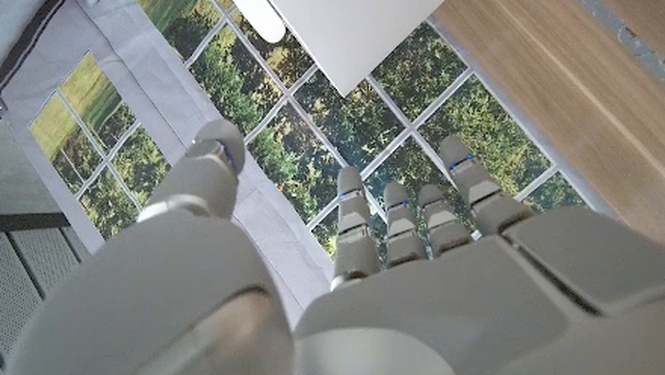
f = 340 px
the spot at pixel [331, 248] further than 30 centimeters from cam yes
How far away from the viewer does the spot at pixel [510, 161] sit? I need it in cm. 51.8 centimeters
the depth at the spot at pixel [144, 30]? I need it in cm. 72.7 centimeters
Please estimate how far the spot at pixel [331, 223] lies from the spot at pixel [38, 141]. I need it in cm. 70.3 centimeters
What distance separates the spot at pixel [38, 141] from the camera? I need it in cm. 82.0 centimeters
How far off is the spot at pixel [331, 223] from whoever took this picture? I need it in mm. 619 millimeters
